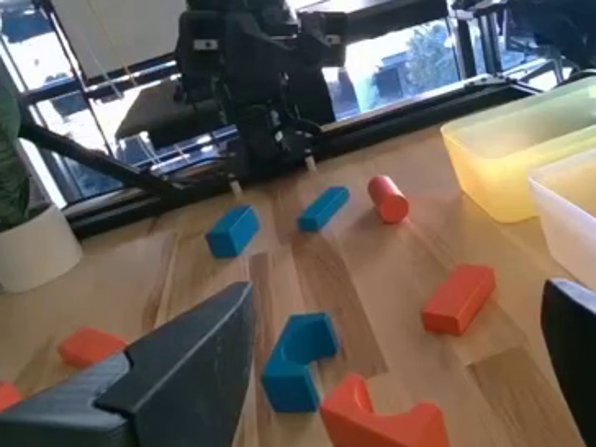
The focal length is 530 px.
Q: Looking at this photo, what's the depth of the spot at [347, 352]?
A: Roughly 36.9 centimetres.
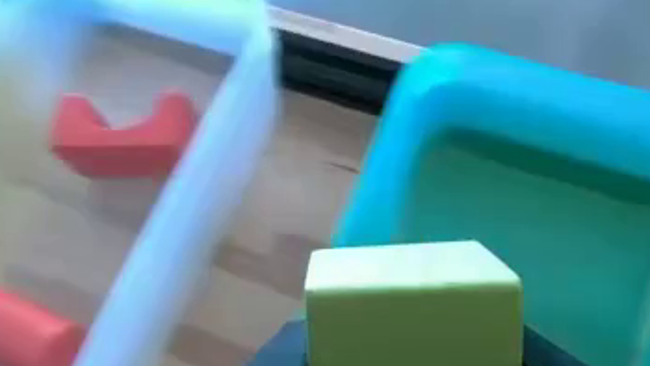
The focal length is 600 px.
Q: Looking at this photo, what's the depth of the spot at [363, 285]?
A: Roughly 8.4 centimetres.
